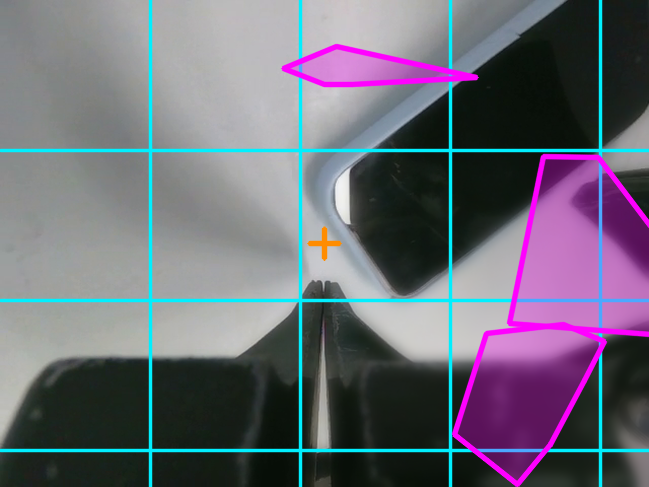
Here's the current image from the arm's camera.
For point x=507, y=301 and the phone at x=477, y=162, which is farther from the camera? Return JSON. {"answer": "point x=507, y=301"}
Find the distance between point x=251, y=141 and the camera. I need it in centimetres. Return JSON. {"answer_cm": 13.0}
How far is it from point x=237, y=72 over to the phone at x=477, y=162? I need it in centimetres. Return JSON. {"answer_cm": 9.4}
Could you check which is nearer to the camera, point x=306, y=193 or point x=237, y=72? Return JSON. {"answer": "point x=237, y=72"}
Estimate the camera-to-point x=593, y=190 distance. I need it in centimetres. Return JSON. {"answer_cm": 17.6}
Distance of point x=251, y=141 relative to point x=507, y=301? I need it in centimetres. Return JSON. {"answer_cm": 16.8}
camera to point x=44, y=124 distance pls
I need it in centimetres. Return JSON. {"answer_cm": 10.8}
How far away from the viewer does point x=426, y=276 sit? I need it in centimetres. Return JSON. {"answer_cm": 17.0}
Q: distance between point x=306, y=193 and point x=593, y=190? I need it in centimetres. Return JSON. {"answer_cm": 13.0}
